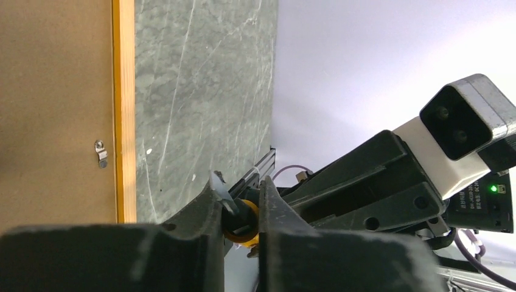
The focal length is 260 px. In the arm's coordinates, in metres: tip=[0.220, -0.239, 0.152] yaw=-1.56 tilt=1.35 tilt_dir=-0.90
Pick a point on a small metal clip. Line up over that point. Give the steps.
Small metal clip: pixel (101, 150)
Going straight down, the gripper lands at: (72, 157)
Error right in the picture ≈ 0.023 m
Error up in the picture ≈ 0.000 m
Picture right, in the arm's axes = (cos(yaw), sin(yaw)) = (cos(-1.56), sin(-1.56)) = (0.011, -1.000)
Picture up, in the arm's axes = (-sin(yaw), cos(yaw)) = (1.000, 0.011)
Move = error right × picture right + error up × picture up = 0.023 × (0.011, -1.000) + 0.000 × (1.000, 0.011) = (0.000, -0.023) m
Goal = tip + move = (0.220, -0.239) + (0.000, -0.023) = (0.220, -0.262) m
Length of the move = √(0.000² + (-0.023)²) = 0.023 m
Lined up before moving (within 0.02 m)? 0.023 ≥ 0.02, so no
